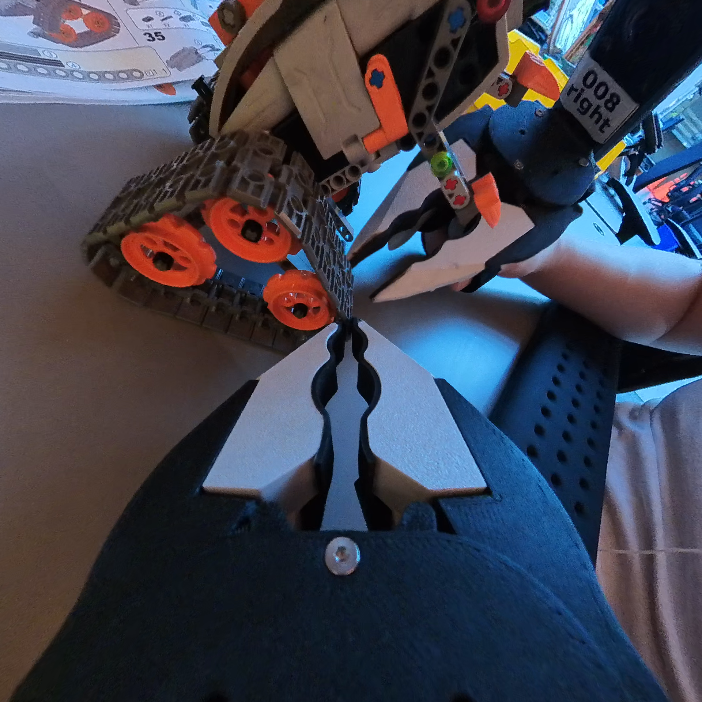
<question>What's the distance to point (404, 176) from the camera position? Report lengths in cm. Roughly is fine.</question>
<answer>17 cm</answer>
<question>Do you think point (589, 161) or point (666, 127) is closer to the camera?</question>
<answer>point (589, 161)</answer>
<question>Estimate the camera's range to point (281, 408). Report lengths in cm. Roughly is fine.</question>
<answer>9 cm</answer>
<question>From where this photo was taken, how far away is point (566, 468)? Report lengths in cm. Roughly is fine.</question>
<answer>20 cm</answer>
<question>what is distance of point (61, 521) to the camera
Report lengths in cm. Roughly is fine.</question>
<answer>10 cm</answer>
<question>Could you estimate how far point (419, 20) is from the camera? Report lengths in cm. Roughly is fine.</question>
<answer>8 cm</answer>
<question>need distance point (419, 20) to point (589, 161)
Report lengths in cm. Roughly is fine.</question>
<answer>16 cm</answer>
